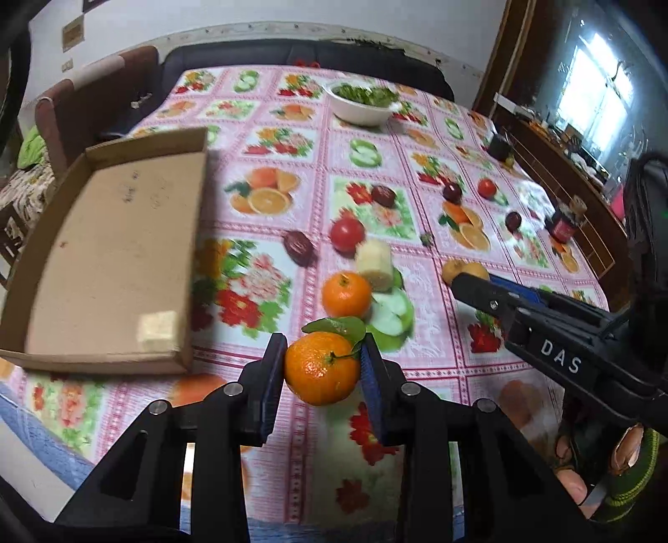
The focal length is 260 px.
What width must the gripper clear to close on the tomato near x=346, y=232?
around 0.027 meters
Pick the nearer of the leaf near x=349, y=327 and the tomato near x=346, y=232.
the leaf
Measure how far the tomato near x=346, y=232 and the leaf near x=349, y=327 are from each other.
around 0.110 meters
